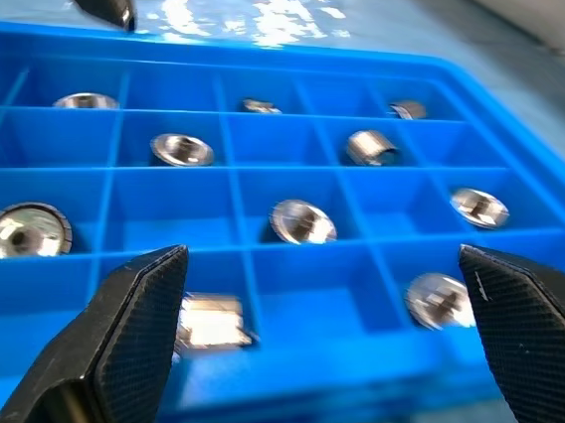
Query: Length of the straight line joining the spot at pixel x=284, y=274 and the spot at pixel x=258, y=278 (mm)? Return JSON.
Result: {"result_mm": 12}
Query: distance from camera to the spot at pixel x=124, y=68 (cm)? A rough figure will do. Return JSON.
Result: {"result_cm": 23}
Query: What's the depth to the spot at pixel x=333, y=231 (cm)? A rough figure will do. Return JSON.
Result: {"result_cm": 19}
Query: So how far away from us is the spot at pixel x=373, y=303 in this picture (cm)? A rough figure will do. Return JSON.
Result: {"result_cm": 17}
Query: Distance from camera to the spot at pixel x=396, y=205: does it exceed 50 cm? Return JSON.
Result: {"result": false}
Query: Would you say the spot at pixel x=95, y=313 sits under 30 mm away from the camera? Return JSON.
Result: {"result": false}
